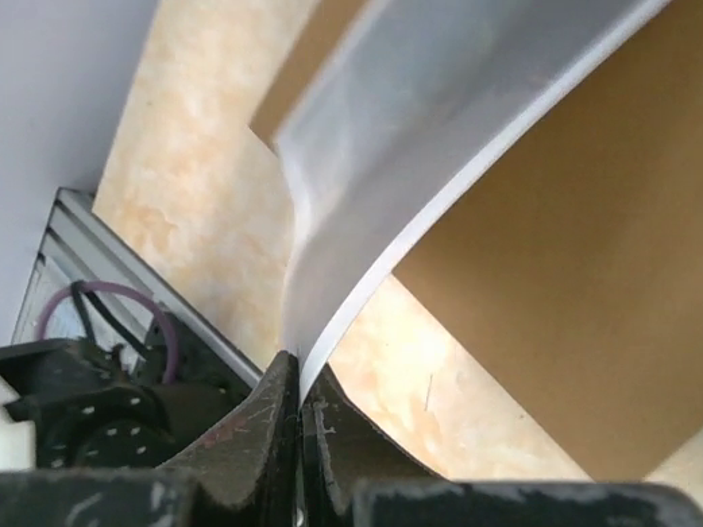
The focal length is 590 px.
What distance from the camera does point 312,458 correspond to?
0.09 m

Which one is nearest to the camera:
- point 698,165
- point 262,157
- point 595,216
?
point 698,165

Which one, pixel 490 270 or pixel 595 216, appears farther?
pixel 490 270

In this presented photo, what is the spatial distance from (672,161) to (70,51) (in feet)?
1.58

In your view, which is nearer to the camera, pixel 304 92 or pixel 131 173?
pixel 304 92

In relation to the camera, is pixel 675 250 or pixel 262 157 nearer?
pixel 675 250

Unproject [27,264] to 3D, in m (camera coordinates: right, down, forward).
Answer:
(-0.325, 0.001, 0.564)

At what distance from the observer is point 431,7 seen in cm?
30.2

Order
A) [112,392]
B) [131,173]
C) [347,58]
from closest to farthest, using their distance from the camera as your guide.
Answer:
[112,392] < [347,58] < [131,173]

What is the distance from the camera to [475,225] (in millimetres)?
291

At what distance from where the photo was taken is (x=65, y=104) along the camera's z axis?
52.0 cm

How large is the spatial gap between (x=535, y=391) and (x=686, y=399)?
0.193ft

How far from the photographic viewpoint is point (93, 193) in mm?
561

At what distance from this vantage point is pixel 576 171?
0.26m

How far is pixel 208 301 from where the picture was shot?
1.343 ft

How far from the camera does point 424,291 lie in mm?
304

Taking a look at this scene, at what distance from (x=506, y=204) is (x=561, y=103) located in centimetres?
5.1

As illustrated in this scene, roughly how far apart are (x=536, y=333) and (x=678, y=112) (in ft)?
0.35

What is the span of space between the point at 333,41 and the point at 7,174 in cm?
34.4

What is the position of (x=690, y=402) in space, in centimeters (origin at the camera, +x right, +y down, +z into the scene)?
(13.1, 5.4, 23.1)

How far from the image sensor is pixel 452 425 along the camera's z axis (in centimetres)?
29.1

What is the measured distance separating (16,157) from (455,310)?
0.43m

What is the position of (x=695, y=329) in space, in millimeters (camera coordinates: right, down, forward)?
(133, 26, 232)
